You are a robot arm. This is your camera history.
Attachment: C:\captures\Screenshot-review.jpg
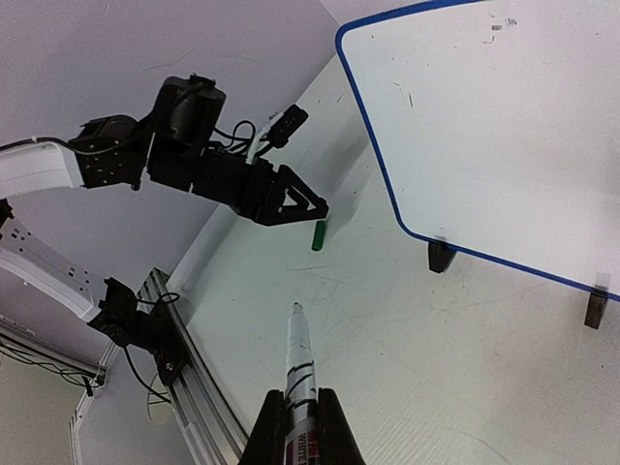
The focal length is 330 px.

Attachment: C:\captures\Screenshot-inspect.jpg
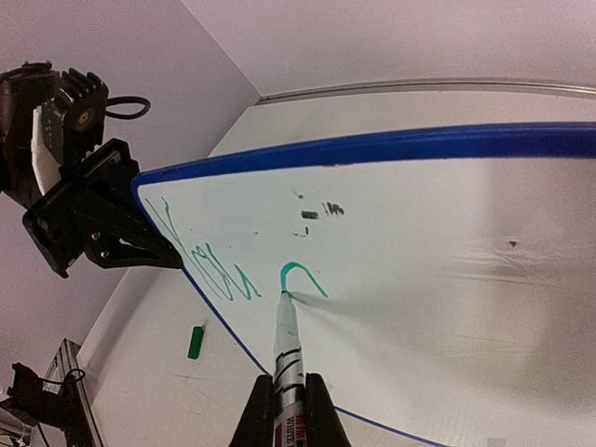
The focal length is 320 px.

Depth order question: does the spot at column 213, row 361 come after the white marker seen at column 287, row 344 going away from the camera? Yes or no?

yes

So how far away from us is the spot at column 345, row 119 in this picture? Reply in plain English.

Somewhere near 47.8 centimetres.

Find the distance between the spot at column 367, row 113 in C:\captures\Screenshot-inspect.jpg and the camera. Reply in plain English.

I'd say 45.7 centimetres.

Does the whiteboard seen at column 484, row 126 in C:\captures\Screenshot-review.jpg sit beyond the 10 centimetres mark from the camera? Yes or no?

yes

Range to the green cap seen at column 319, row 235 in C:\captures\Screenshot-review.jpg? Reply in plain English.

The camera is 44.3 centimetres from the green cap seen at column 319, row 235 in C:\captures\Screenshot-review.jpg.

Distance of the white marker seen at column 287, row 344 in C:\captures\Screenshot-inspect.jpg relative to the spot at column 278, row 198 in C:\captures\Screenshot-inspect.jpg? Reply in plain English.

roughly 4.9 centimetres

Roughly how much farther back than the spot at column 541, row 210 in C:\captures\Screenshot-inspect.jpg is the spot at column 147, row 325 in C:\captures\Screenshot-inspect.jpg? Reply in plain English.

40.9 centimetres more distance.

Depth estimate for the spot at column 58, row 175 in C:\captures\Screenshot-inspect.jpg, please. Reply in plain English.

18.2 centimetres or so.

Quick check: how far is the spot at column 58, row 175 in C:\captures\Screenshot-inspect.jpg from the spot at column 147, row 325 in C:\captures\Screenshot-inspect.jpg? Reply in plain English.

It's about 34.9 centimetres.

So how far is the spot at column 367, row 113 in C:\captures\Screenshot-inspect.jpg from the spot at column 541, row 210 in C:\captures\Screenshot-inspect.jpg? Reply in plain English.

44.1 centimetres or so.

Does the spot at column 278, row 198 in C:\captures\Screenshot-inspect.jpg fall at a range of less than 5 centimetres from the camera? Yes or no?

no

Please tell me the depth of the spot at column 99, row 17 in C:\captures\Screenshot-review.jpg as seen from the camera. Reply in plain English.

Looks like 46.8 centimetres.

